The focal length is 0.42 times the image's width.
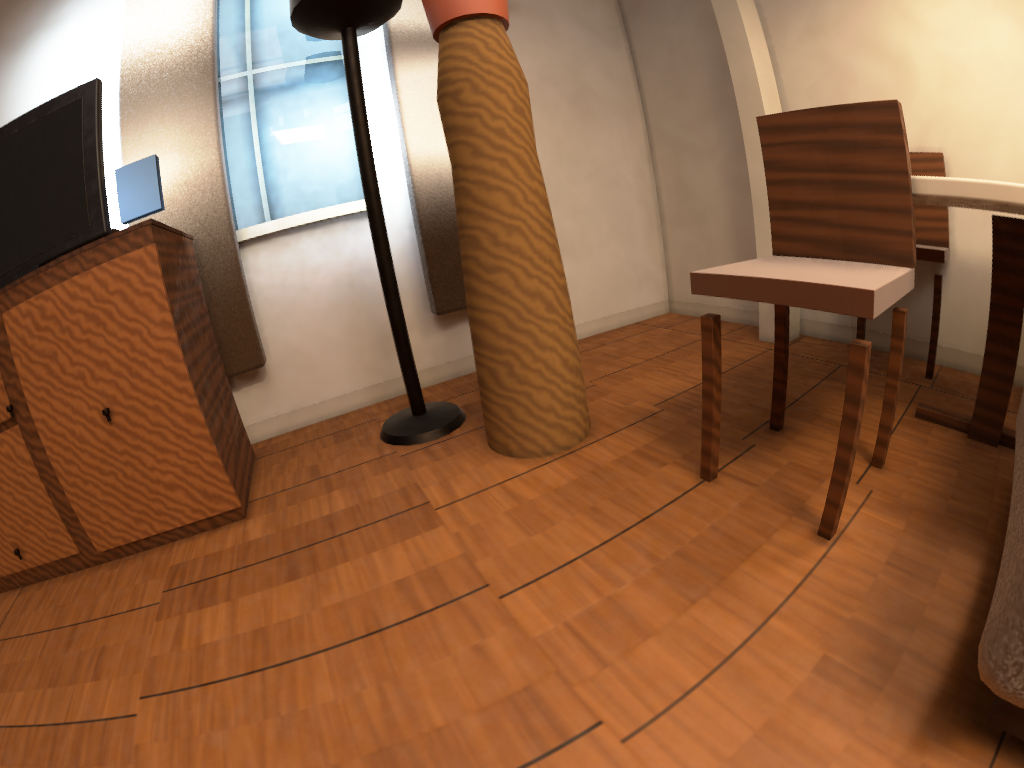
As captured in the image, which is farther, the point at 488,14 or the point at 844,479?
the point at 488,14

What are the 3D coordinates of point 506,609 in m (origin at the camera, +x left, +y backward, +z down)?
(0.011, -0.762, 0.435)

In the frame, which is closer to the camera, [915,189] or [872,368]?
[915,189]

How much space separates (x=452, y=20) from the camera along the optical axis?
0.941 metres

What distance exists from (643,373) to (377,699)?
1.594 metres

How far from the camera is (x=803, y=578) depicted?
2.129 ft

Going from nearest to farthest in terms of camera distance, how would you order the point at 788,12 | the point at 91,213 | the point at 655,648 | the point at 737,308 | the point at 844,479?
the point at 655,648 < the point at 844,479 < the point at 91,213 < the point at 788,12 < the point at 737,308

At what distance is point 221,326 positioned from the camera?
1.501 meters

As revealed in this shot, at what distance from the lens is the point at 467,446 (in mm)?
1457

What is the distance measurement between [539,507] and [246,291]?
1437mm

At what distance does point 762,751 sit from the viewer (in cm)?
37.6

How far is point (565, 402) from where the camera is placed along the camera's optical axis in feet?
4.215

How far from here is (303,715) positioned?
0.538m

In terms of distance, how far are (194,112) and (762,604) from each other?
240.5 cm

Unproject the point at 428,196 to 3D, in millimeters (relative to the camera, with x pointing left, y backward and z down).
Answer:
(373, -1792, -837)

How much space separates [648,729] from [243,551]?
3.628 feet

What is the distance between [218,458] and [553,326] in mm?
1084

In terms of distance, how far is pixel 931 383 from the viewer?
45.84 inches

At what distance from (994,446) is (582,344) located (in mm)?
2045

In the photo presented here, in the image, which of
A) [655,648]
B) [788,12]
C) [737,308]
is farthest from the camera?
[737,308]

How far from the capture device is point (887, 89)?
1.061 m

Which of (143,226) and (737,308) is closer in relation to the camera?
(143,226)

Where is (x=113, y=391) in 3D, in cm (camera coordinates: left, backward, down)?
(116.3, -89.0, 2.2)
